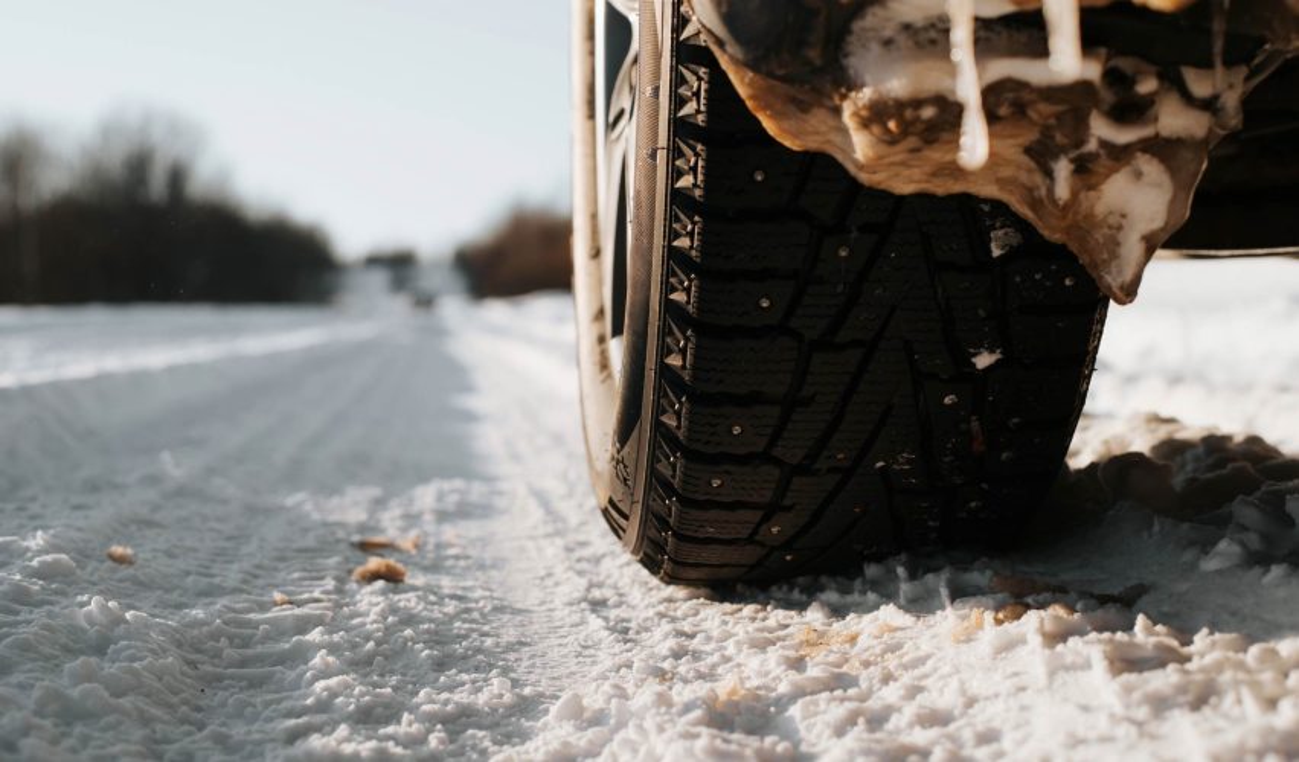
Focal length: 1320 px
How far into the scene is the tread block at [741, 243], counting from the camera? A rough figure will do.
The tread block at [741, 243] sits about 615 mm away.
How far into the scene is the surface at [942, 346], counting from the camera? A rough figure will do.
The surface at [942, 346] sits about 657 mm away.
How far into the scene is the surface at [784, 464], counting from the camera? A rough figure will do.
The surface at [784, 464] sits about 680 mm away.
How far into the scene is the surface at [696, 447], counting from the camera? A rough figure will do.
The surface at [696, 447] sits about 669 mm away.
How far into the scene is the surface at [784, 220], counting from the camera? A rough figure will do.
The surface at [784, 220] sits about 613 mm away.
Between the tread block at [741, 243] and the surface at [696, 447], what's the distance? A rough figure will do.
Straight line: 114 mm.
